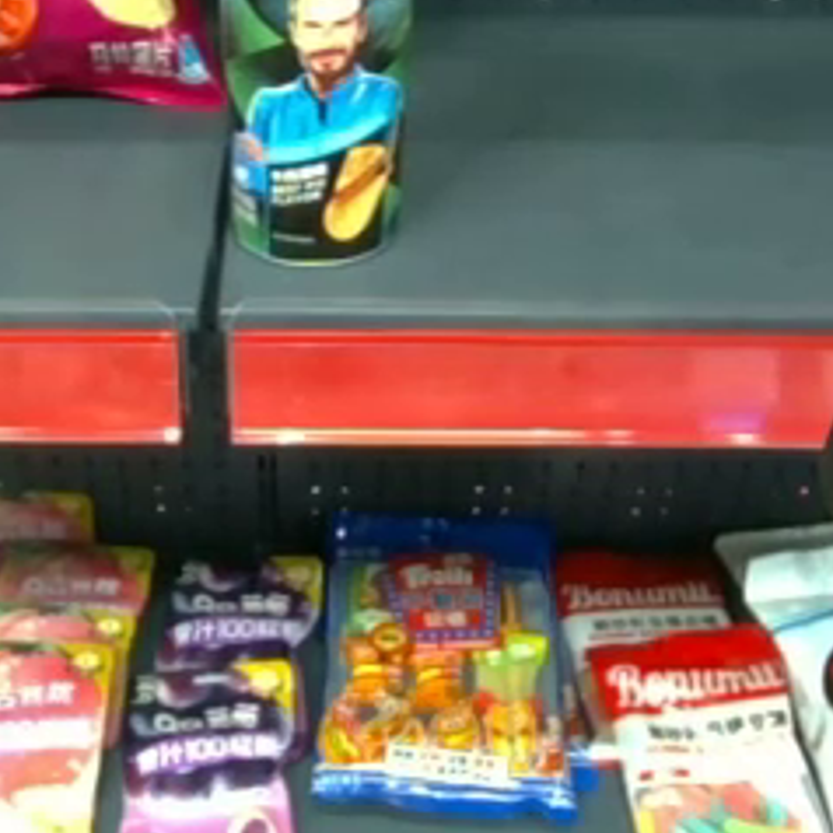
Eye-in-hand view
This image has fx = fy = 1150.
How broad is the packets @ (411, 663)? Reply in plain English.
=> To fit around the packets @ (411, 663), the fingers should spread 150 millimetres.
